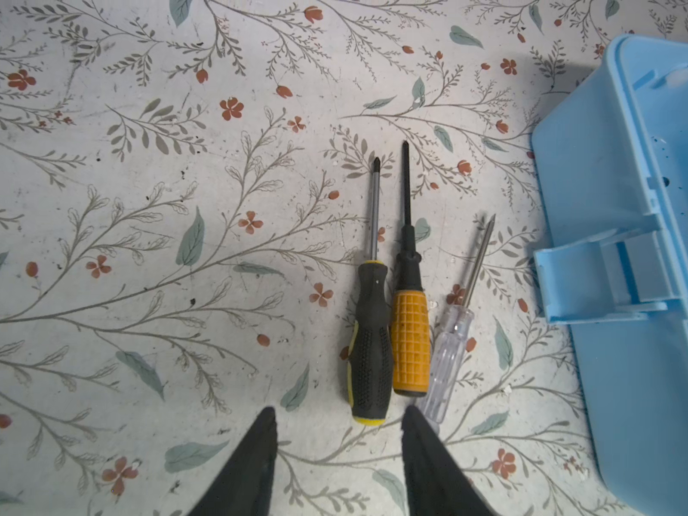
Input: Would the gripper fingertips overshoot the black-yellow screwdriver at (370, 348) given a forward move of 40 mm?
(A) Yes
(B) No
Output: B
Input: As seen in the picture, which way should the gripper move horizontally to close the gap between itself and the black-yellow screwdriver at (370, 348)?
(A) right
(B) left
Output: A
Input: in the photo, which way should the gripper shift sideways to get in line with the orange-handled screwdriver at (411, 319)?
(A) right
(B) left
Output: A
